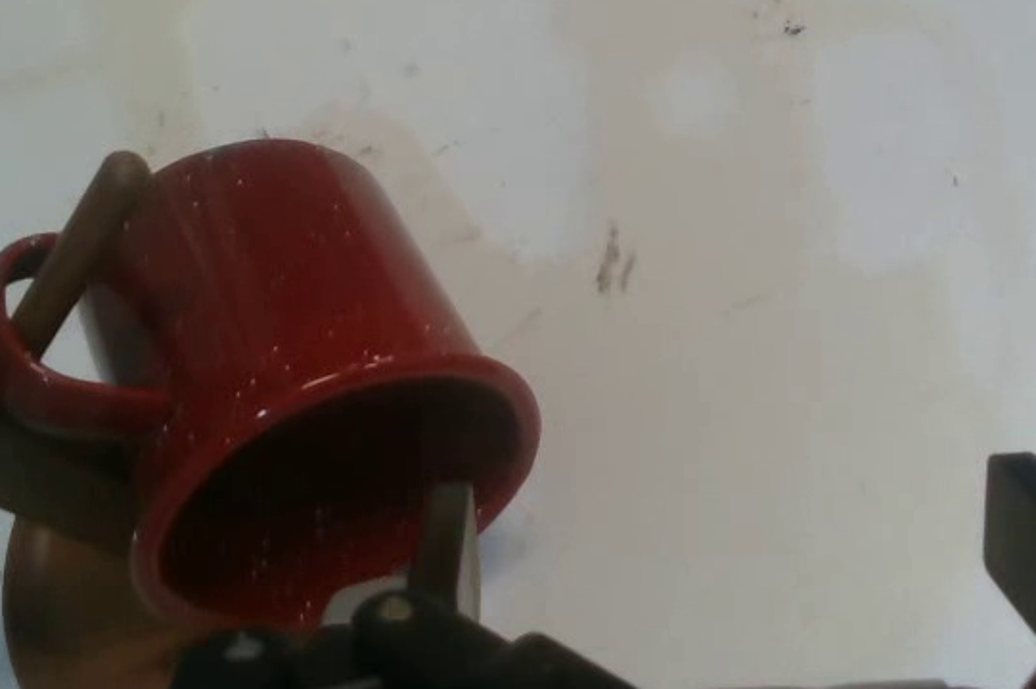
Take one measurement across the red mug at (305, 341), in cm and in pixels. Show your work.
Physical span ≈ 8.4 cm
Edges: (131, 471), (420, 257)
Span in the image = sqrt((420 - 131)^2 + (471 - 257)^2) = 360 px
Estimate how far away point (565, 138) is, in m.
0.406
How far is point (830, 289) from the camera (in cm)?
35.8
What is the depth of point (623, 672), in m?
0.329
